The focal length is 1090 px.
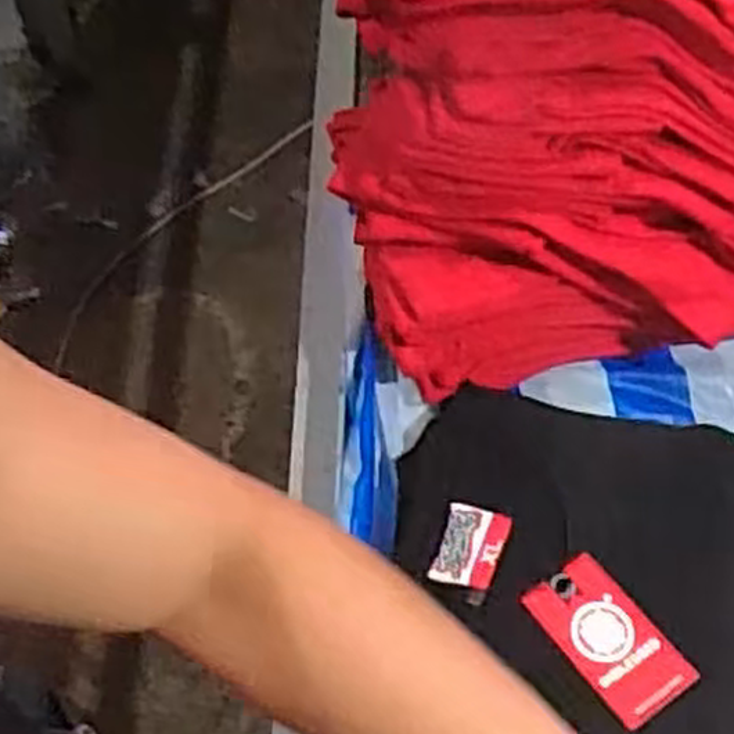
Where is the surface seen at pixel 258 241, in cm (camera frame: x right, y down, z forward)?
(-20.3, -23.5, 203.3)

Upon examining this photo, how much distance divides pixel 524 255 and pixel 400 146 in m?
0.106

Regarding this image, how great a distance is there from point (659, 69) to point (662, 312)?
158 mm

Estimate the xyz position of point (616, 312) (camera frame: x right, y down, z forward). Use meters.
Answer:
(0.163, -0.036, 0.705)

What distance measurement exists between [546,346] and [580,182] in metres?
0.133

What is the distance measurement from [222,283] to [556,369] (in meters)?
1.231

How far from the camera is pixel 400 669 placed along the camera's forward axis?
0.442 metres

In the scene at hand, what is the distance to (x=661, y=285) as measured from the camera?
0.688 metres

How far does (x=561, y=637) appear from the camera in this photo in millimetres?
605

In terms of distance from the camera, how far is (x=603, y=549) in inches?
25.11

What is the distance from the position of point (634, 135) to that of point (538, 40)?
0.258 ft

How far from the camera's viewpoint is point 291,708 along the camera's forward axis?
460 mm

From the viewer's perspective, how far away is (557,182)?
0.647 metres

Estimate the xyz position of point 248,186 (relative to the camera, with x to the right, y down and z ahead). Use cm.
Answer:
(-22.7, -34.8, 208.9)

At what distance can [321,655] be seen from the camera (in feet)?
1.452

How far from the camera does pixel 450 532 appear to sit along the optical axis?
0.654 meters

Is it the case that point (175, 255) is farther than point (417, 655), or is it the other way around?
point (175, 255)

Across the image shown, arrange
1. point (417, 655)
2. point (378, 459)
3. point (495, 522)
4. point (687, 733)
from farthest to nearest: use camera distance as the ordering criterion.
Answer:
point (378, 459), point (495, 522), point (687, 733), point (417, 655)

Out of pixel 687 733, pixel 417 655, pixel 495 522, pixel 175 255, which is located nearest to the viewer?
pixel 417 655

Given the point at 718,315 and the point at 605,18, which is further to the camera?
the point at 718,315

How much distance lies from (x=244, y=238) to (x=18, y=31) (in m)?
0.673

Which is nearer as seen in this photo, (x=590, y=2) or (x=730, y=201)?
(x=590, y=2)

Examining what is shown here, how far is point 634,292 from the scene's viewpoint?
27.22 inches
